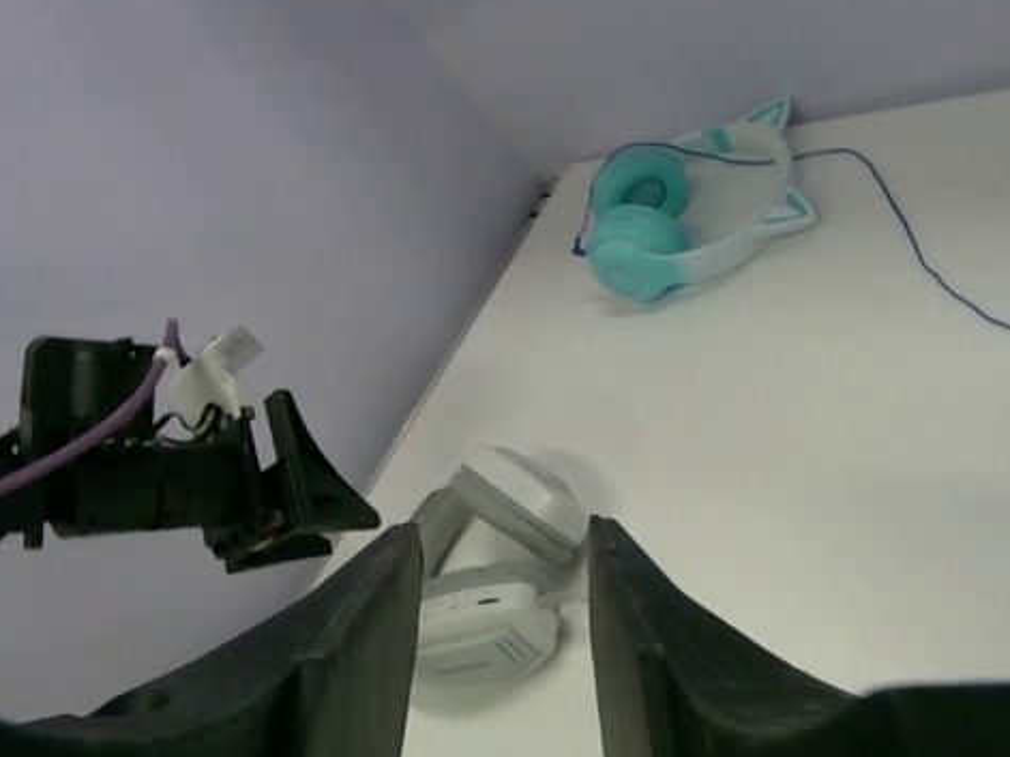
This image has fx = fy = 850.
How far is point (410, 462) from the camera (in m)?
0.852
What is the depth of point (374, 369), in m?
0.942
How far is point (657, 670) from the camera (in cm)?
8.2
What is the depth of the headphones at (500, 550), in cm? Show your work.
Real size ≈ 16.0 cm
Opposite edges: (500, 449), (500, 680)
Apparent size = 680 − 449 = 231 px
Distance = focal length × real size / apparent size = 850 × 16.0 / 231 = 58.9 cm
